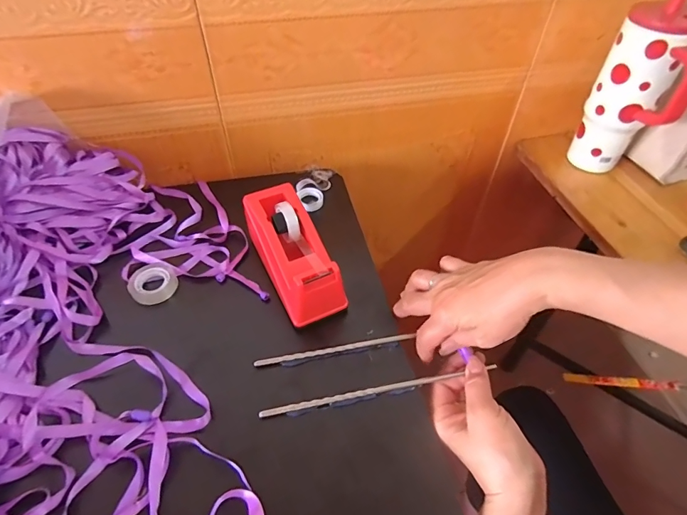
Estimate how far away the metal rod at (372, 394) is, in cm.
37.2
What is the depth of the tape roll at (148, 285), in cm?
44.7
